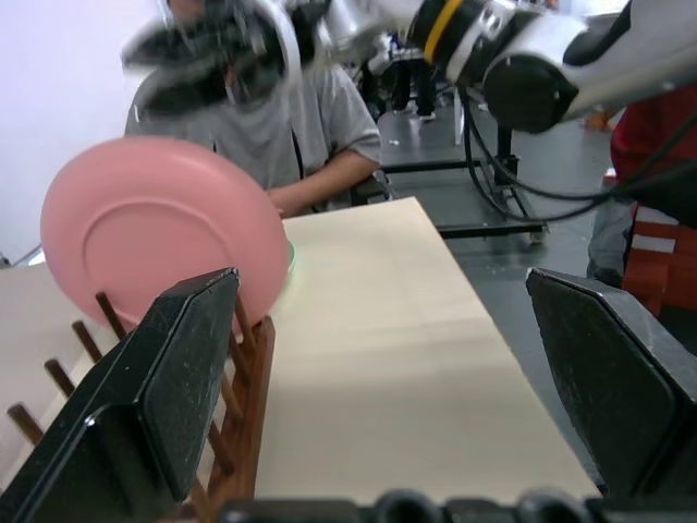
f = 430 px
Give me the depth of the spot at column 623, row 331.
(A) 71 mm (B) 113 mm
A
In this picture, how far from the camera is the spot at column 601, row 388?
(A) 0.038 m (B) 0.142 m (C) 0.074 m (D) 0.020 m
C
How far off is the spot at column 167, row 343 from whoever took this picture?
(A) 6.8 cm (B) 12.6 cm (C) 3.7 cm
A
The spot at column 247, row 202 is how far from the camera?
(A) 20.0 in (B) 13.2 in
B
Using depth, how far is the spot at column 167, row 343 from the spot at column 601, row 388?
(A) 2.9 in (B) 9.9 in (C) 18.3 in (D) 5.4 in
A
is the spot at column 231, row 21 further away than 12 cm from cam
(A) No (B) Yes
B
